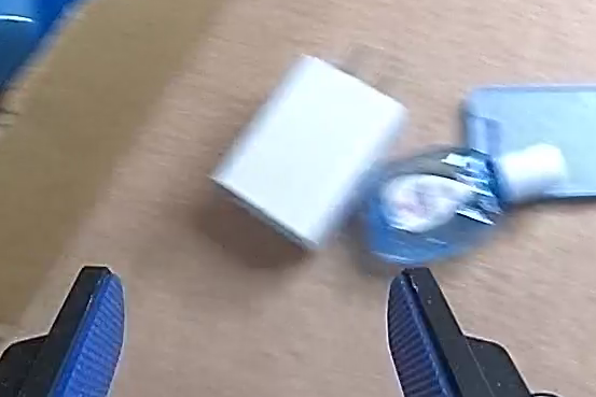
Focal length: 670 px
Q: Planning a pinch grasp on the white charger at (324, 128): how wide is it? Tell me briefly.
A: Roughly 1.4 in.
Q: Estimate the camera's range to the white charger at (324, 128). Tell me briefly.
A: Roughly 7.3 in.
